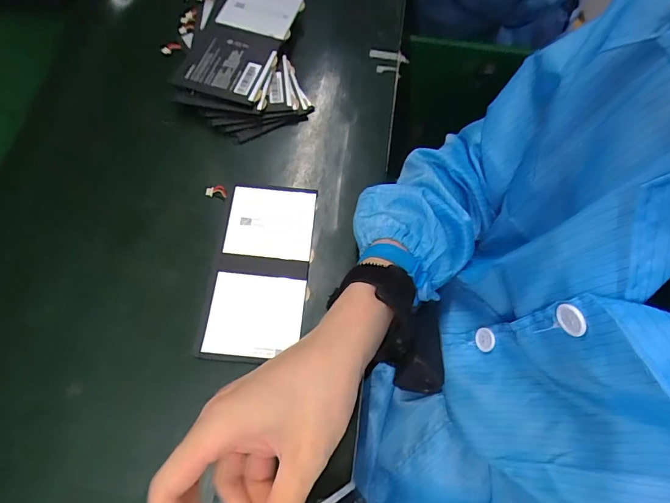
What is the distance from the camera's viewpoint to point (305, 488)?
0.693 ft

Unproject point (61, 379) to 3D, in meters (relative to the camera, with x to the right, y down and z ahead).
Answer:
(-0.227, 0.106, 0.330)

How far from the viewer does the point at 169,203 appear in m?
0.385

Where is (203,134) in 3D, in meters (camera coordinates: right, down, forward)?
(-0.137, -0.122, 0.414)

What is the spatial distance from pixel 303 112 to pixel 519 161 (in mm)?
224

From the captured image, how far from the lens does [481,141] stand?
34.0cm

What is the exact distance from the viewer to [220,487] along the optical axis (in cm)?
24.7

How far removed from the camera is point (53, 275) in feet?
1.165

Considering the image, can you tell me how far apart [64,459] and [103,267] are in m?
0.155

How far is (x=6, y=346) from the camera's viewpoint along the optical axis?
1.107 ft

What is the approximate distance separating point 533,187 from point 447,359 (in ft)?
0.533

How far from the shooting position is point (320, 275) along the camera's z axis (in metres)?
0.372

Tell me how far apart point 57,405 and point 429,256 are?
0.325 metres

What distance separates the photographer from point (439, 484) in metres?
0.389

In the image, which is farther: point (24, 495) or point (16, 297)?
point (16, 297)

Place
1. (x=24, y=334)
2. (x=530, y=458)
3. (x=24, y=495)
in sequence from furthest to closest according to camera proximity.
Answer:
(x=24, y=334) → (x=24, y=495) → (x=530, y=458)

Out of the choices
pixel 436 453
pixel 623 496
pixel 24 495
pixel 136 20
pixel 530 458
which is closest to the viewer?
pixel 623 496

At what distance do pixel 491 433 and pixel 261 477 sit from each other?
6.50 inches

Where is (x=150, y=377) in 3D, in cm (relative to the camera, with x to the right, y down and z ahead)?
(-15.4, 10.5, 33.1)

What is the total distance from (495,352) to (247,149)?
307mm

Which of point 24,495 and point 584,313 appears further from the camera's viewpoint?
point 24,495

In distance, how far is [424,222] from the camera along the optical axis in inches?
12.72

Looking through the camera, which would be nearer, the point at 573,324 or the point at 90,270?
the point at 573,324
